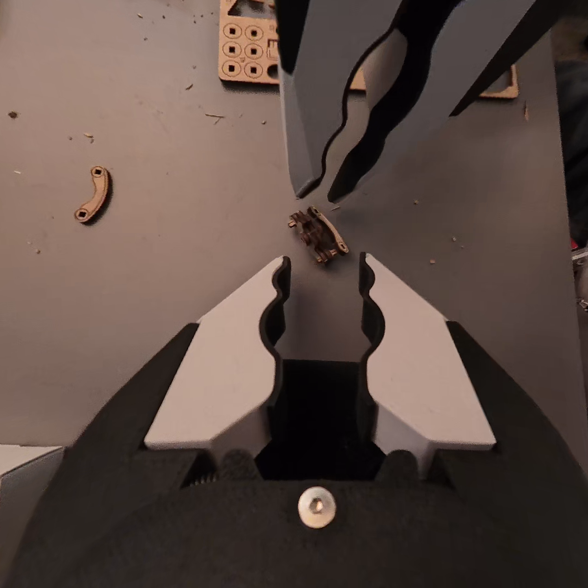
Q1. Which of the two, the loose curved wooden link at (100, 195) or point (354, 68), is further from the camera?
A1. the loose curved wooden link at (100, 195)

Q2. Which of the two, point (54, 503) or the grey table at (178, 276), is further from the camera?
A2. the grey table at (178, 276)

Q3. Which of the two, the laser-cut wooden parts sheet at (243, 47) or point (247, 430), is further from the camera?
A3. the laser-cut wooden parts sheet at (243, 47)

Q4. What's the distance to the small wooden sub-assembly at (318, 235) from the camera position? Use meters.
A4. around 0.163 m

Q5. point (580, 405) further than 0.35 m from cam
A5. no

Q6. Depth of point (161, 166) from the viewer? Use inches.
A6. around 6.9 in

